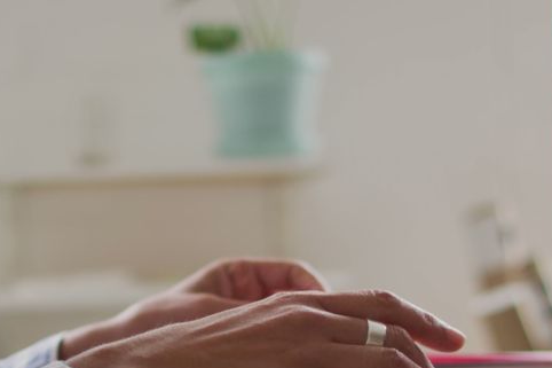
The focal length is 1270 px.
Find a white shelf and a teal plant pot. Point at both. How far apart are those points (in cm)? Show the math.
White shelf: pixel (171, 173), depth ~ 146.1 cm
Teal plant pot: pixel (265, 103), depth ~ 143.6 cm
Difference in the image plane ~ 13.2 cm
Depth difference = 146.1 - 143.6 = 2.5 cm
Total distance = sqrt(difference in the image plane**2 + depth difference**2) = sqrt(13.2**2 + 2.5**2) = 13.4 cm
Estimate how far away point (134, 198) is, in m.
1.59
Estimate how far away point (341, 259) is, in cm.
164.1
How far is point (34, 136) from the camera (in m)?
1.60
